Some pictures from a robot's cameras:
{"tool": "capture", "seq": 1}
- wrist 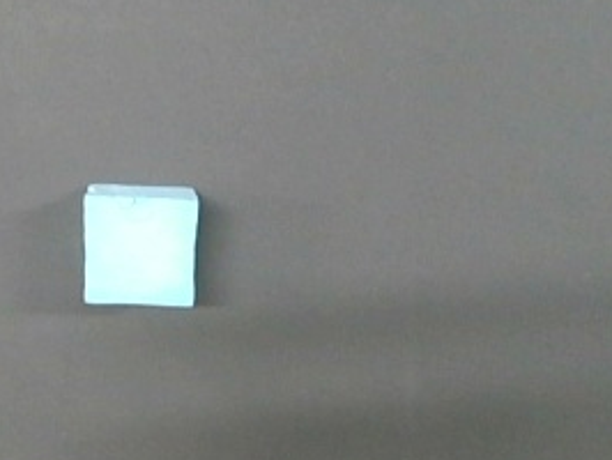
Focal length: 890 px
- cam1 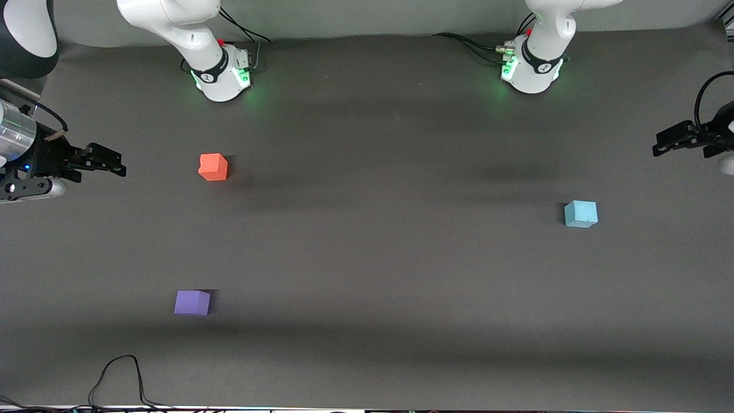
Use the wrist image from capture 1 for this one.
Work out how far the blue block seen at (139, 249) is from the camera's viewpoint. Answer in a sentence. The camera is 47.8 centimetres from the blue block seen at (139, 249).
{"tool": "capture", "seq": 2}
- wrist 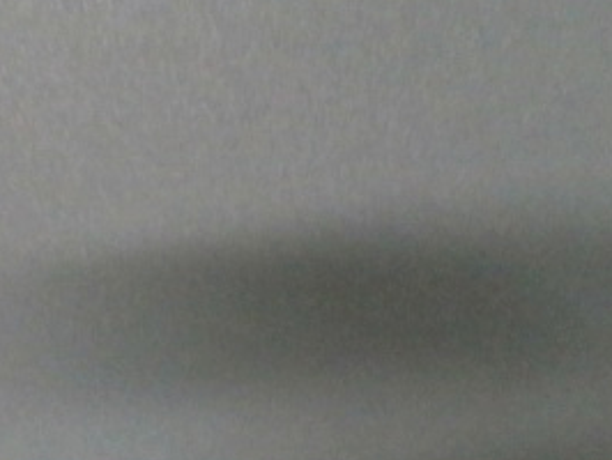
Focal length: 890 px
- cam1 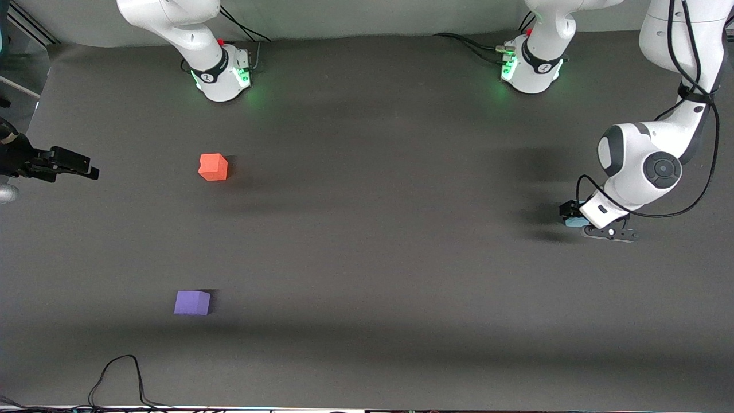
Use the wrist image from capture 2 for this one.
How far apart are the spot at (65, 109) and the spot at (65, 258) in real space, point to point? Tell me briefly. ~2.9 centimetres
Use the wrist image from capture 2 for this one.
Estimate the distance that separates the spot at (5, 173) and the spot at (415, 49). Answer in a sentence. I get 8.0 centimetres.
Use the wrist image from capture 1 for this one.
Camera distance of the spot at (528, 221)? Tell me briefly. 57.3 centimetres from the camera.
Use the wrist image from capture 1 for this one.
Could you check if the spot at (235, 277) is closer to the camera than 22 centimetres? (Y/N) N
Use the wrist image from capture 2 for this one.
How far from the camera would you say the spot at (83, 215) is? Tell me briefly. Around 16.9 centimetres.
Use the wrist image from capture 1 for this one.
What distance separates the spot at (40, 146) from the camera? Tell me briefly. Roughly 51.7 centimetres from the viewpoint.
